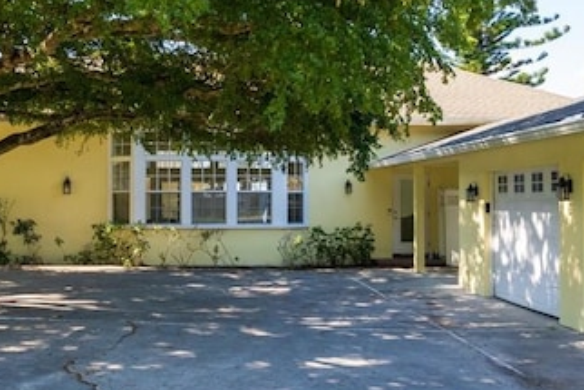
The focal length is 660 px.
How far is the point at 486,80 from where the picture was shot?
21.1m

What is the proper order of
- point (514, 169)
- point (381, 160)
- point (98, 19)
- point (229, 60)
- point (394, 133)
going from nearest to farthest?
point (98, 19), point (229, 60), point (394, 133), point (514, 169), point (381, 160)

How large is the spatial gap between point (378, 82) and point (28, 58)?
158 inches

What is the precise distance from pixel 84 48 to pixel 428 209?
456 inches

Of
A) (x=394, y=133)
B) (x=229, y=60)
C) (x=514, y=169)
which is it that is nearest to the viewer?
(x=229, y=60)

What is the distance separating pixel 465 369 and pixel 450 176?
436 inches

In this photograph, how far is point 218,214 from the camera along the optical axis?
1694 centimetres

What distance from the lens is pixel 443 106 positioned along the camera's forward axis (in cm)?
1826

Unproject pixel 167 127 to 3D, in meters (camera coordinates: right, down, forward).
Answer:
(-1.93, -1.04, 10.08)

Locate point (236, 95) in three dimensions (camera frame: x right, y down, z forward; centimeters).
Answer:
(-71, -126, 834)

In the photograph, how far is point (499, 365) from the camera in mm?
7488

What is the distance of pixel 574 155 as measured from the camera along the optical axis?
9483mm

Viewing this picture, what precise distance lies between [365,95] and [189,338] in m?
4.35

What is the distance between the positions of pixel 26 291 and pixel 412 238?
402 inches

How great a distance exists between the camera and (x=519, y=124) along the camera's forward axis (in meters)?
11.1

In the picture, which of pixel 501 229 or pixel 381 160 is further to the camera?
pixel 381 160

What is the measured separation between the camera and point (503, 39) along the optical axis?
32147 millimetres

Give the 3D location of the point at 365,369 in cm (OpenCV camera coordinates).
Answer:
(76, 185, 716)

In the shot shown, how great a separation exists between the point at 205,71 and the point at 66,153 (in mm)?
9222

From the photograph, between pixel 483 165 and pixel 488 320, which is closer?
pixel 488 320

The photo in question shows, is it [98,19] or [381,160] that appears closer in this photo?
[98,19]

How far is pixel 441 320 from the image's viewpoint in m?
10.1

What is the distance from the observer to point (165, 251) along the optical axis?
16772 mm
